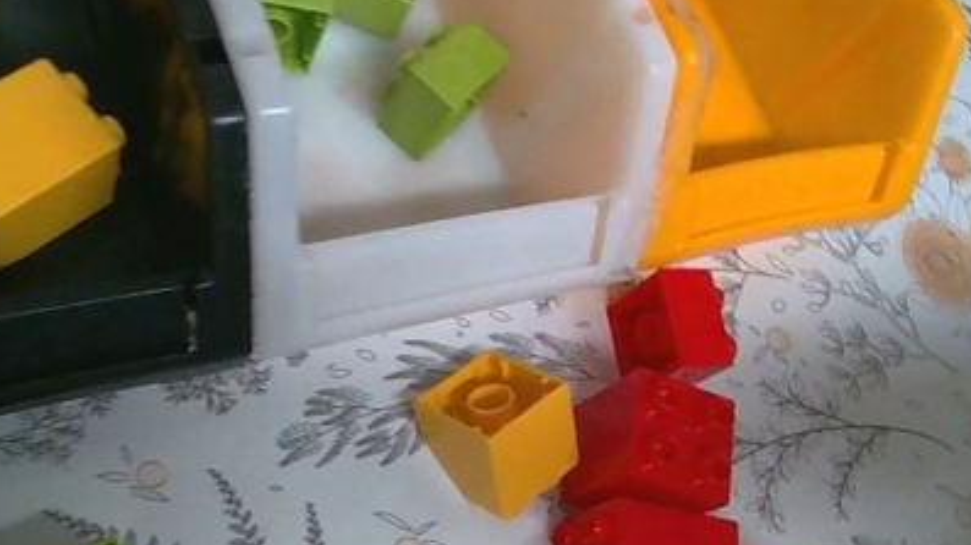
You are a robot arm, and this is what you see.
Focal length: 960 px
Input: If the two vertical halves of the frame changed places, would the red lego at (654, 433) be found to the left of the centre line?
Output: yes
Input: Suppose the planner flips the frame vertically. Which side, right or left, holds the red lego at (654, 433)?
Output: right
